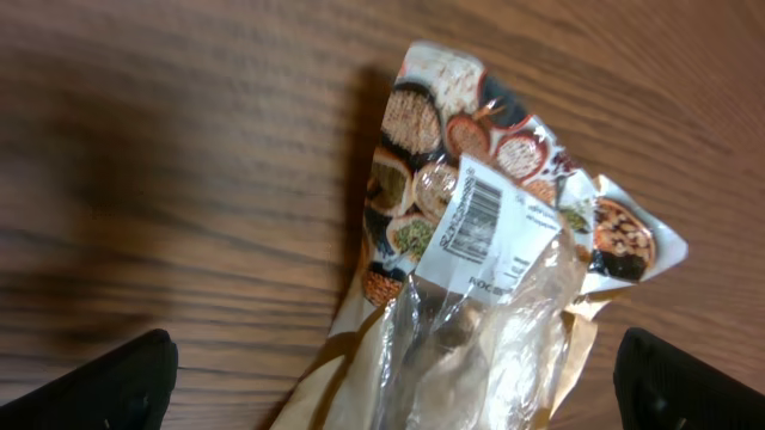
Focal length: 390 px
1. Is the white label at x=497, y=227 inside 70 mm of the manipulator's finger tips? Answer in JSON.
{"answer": true}
